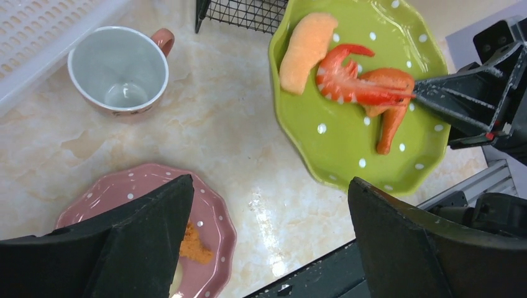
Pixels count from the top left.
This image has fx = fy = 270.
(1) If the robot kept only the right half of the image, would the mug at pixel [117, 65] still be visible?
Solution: No
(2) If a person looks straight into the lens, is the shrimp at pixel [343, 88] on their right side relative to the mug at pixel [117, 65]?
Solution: No
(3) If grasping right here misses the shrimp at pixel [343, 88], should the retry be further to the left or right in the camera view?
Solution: Right
